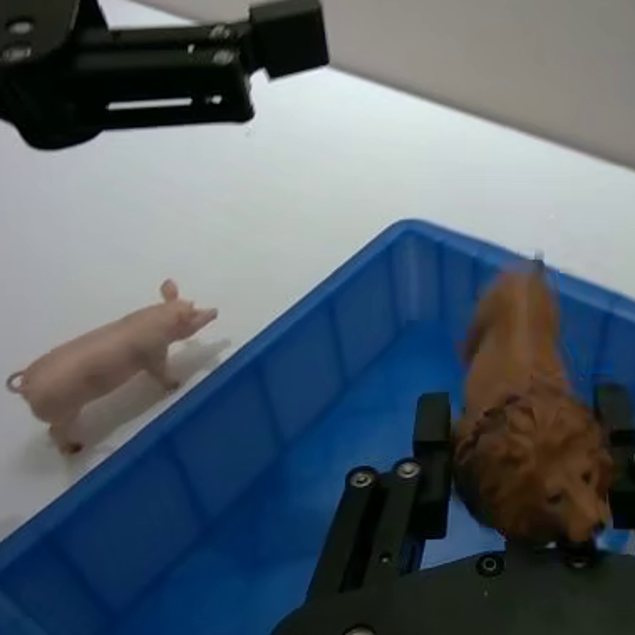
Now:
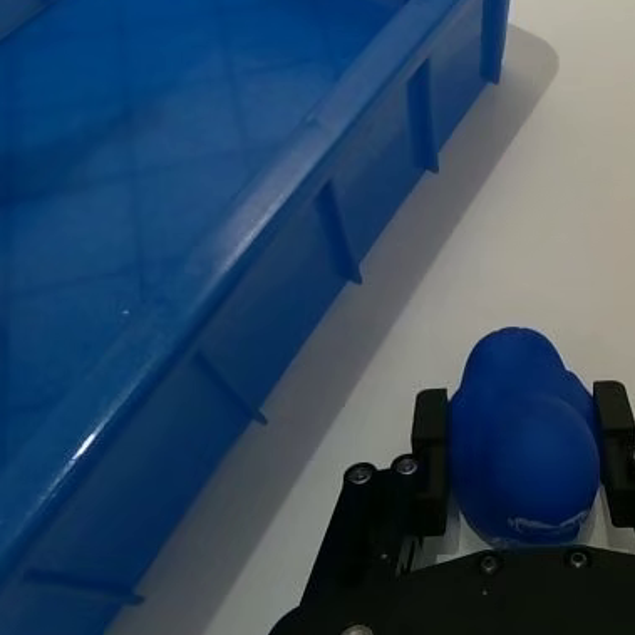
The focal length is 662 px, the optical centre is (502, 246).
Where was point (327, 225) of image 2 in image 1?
hidden
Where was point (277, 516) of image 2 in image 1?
out of view
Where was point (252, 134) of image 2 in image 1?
hidden
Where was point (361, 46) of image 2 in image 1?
hidden
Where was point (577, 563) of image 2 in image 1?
on the gripper
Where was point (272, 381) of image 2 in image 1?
out of view
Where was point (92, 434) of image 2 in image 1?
out of view
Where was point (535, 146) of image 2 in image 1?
out of view
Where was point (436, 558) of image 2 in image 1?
out of view
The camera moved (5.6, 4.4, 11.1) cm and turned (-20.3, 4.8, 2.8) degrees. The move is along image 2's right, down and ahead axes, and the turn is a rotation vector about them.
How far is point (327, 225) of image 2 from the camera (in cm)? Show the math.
In image 1: hidden, so can't triangulate
Estimated depth: about 16.8 cm
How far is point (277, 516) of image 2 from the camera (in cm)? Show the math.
In image 1: out of view, so can't triangulate
Estimated depth: about 16.7 cm
